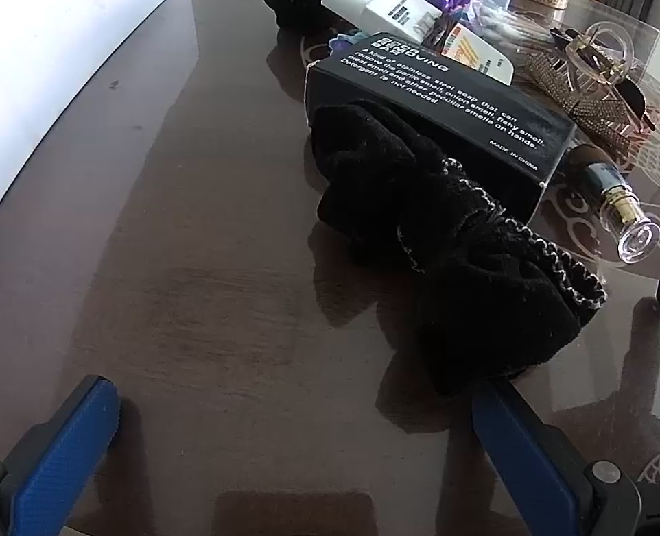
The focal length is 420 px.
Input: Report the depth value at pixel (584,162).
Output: 16 centimeters.
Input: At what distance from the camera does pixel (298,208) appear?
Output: 16 centimeters.
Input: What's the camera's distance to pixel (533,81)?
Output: 24 centimeters.
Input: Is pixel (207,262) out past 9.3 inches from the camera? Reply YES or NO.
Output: NO.
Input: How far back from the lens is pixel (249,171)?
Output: 17 centimeters.
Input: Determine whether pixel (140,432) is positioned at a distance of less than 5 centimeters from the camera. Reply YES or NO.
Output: NO.
